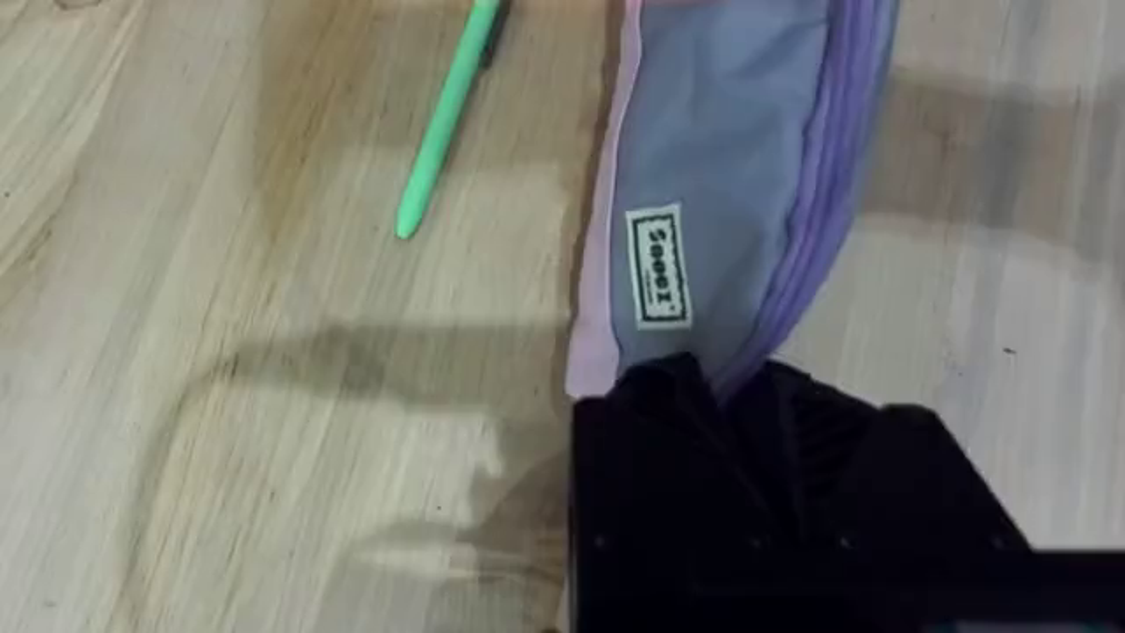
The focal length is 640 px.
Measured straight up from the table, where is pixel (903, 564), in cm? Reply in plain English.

Measured up from the table, pixel (903, 564) is at 18.0 centimetres.

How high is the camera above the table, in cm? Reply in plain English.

The camera is 25.5 centimetres above the table.

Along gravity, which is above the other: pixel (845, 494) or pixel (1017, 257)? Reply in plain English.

Of pixel (845, 494) and pixel (1017, 257), pixel (845, 494) is higher.

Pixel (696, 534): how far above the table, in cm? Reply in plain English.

Pixel (696, 534) is 16.9 centimetres above the table.

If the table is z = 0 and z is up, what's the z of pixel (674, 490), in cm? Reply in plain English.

Pixel (674, 490) is 16.1 centimetres above the table.

